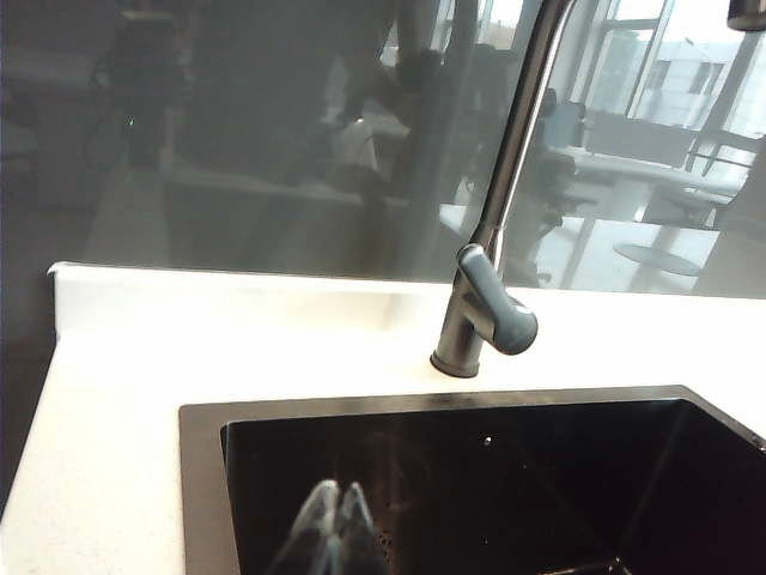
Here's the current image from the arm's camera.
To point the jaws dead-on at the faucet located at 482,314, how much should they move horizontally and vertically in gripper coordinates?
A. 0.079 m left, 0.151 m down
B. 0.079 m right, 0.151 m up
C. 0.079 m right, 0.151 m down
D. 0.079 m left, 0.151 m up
C.
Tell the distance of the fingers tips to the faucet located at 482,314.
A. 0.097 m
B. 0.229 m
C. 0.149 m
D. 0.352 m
D.
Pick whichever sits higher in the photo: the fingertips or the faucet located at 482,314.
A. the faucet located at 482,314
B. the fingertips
A.
